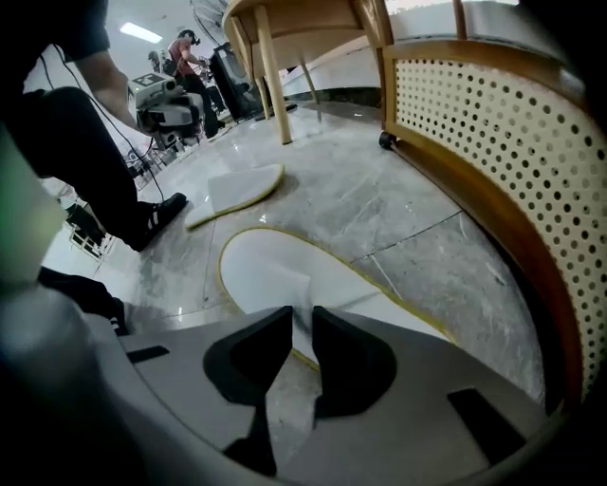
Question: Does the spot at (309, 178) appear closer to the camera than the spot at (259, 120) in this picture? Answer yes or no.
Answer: Yes

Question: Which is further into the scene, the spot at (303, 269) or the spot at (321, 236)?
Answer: The spot at (321, 236)

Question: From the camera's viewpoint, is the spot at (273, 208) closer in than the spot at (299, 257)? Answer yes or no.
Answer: No

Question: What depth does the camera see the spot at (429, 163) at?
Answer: Roughly 15.6 cm

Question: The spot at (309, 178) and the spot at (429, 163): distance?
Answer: Roughly 19.7 cm

